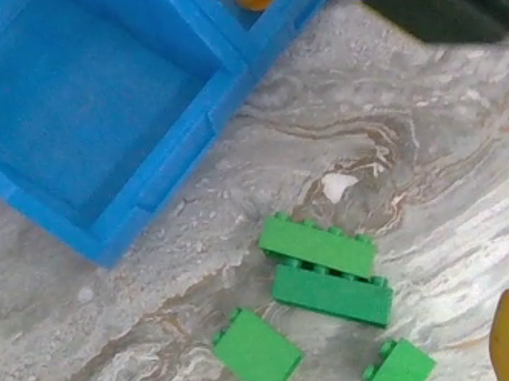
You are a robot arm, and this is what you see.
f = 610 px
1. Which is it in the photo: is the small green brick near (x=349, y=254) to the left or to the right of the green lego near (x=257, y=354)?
Right
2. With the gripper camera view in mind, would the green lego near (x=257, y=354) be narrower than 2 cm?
Nope
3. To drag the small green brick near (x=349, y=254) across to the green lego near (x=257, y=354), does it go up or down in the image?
Down
